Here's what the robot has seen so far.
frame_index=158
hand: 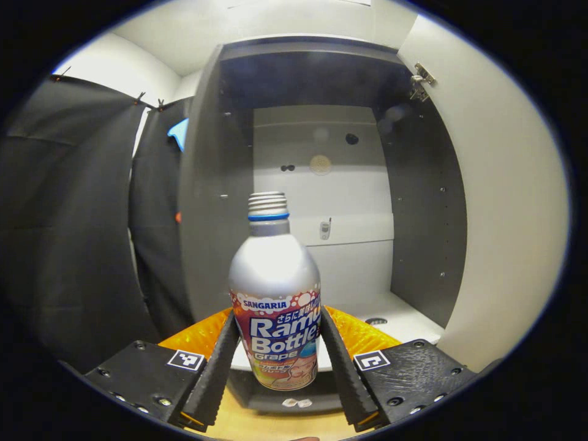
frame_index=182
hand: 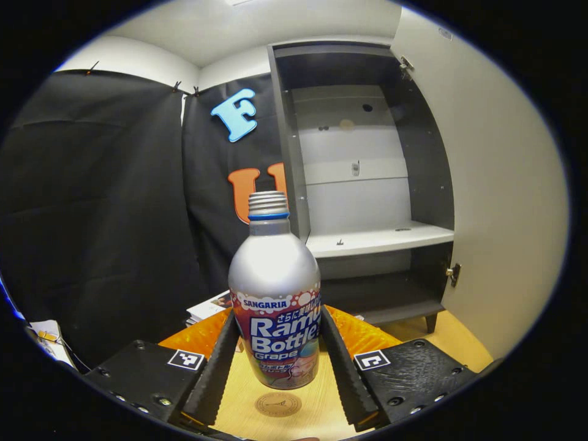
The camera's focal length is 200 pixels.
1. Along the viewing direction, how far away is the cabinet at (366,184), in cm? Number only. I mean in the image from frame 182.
57.2
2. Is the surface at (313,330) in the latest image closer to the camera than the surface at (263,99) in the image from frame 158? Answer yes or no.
Yes
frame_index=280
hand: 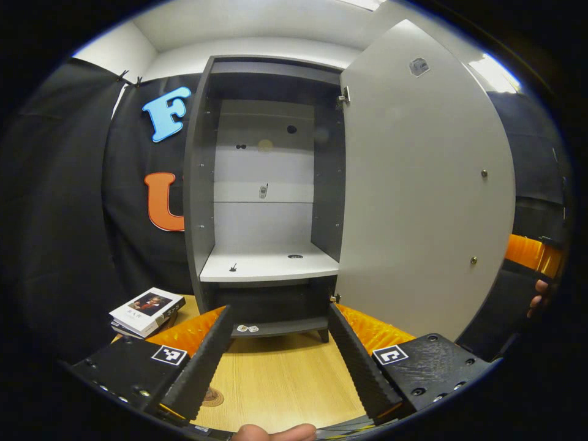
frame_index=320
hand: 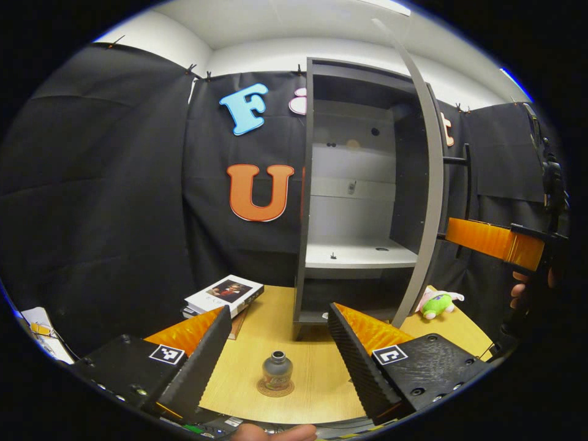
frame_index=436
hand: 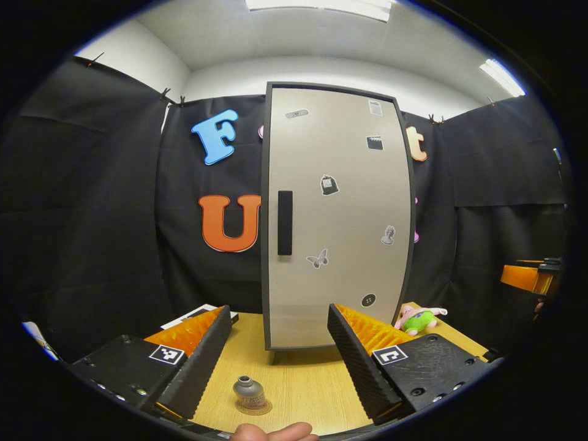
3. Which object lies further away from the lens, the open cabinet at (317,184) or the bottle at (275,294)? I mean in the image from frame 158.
open cabinet
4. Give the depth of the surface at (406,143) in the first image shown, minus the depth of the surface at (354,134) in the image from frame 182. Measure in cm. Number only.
-22.9
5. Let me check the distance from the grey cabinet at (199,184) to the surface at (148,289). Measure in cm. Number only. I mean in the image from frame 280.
79.0
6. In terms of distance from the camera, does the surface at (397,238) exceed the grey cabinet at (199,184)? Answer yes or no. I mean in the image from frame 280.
No
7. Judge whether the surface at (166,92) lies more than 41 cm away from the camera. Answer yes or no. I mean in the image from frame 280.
Yes
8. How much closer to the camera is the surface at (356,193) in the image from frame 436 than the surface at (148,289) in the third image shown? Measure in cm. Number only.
30.6
